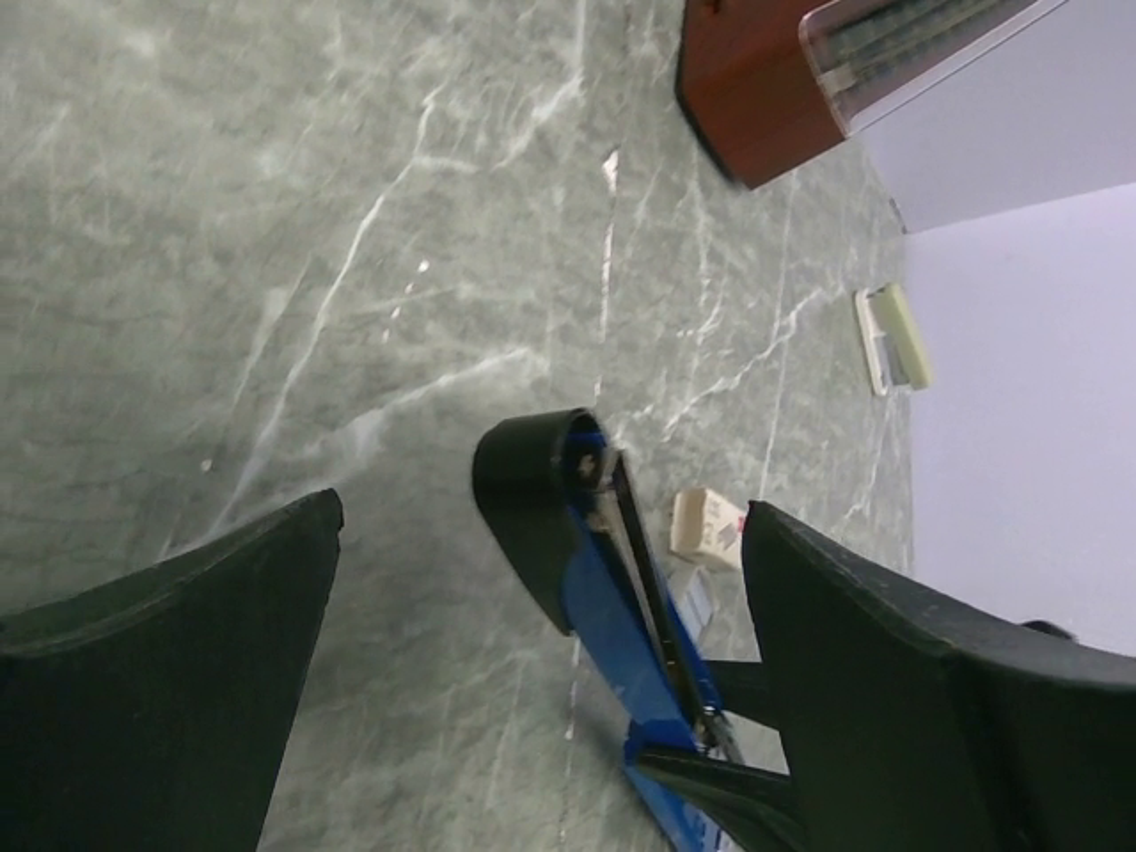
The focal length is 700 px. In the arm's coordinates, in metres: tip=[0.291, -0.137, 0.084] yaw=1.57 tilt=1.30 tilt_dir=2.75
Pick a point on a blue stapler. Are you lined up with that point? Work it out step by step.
Blue stapler: pixel (554, 492)
Where the gripper would land if it went straight down: (538, 513)
Offset right in the image: about -0.006 m, after correcting for the viewing angle (in raw pixels, the point is right of the landing spot)
Offset up in the image: about 0.003 m
Image right, in the arm's axes = (cos(yaw), sin(yaw)) = (cos(1.57), sin(1.57)) = (0.001, 1.000)
Image up, in the arm's axes = (-sin(yaw), cos(yaw)) = (-1.000, 0.001)
Move = offset right * image right + offset up * image up = -0.006 * (0.001, 1.000) + 0.003 * (-1.000, 0.001) = (-0.003, -0.006) m
Target = tip + move = (0.291, -0.137) + (-0.003, -0.006) = (0.288, -0.143) m
Length of the move = sqrt((-0.003)^2 + (-0.006)^2) = 0.007 m
Lined up (within 0.02 m)? 0.007 < 0.02, so yes
